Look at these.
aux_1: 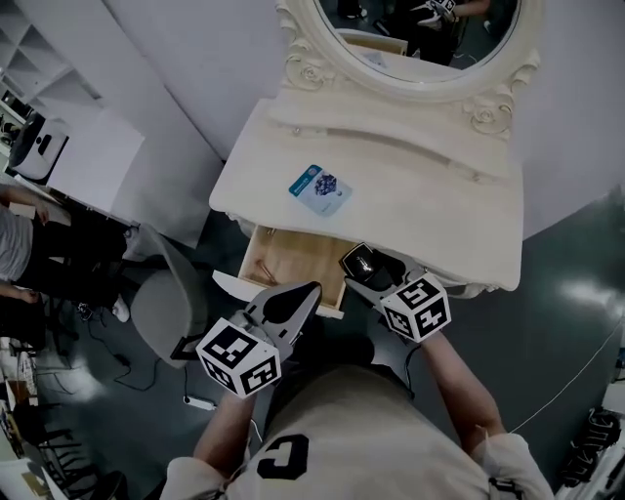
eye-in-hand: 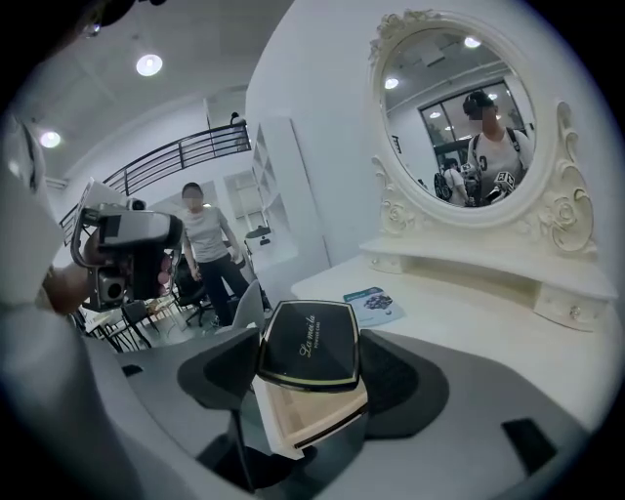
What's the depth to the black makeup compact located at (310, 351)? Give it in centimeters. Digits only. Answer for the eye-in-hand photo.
9.5
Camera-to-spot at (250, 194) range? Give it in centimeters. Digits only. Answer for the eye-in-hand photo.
323.5
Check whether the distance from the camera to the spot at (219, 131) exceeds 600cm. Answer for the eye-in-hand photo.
no
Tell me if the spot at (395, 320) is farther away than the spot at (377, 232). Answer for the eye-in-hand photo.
no
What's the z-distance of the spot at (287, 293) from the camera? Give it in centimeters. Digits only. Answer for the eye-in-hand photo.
117.3
